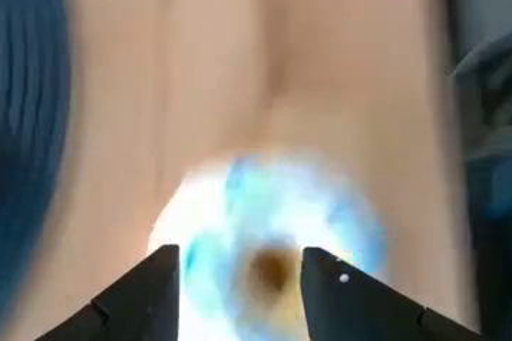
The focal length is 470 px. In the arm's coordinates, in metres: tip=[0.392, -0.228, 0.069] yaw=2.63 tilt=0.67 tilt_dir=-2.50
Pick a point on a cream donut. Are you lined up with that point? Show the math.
Cream donut: at (264, 270)
Spot straight below the gripper: (187, 285)
Error right in the picture: about 0.029 m
Error up in the picture: about 0.006 m
Picture right, in the arm's axes = (cos(yaw), sin(yaw)) = (cos(2.63), sin(2.63)) = (-0.872, 0.490)
Picture up, in the arm's axes = (-sin(yaw), cos(yaw)) = (-0.490, -0.872)
Move = error right * picture right + error up * picture up = 0.029 * (-0.872, 0.490) + 0.006 * (-0.490, -0.872) = (-0.028, 0.009) m
Target = tip + move = (0.392, -0.228) + (-0.028, 0.009) = (0.364, -0.219) m
Length of the move = sqrt((-0.028)^2 + 0.009^2) = 0.029 m
Lined up (within 0.02 m)? 0.029 >= 0.02, so no
